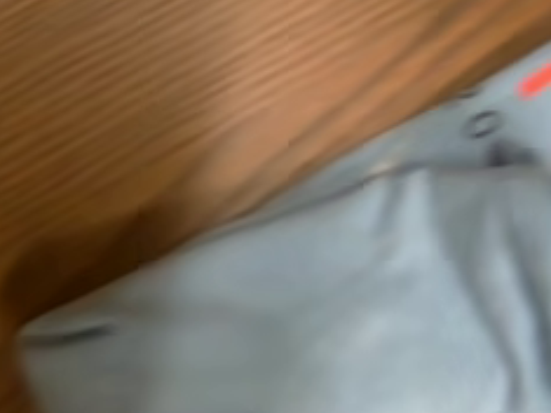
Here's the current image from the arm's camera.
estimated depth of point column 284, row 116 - 29.4cm
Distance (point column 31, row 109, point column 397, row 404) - 18.4cm
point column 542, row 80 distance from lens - 29.9cm
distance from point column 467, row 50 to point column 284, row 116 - 7.6cm
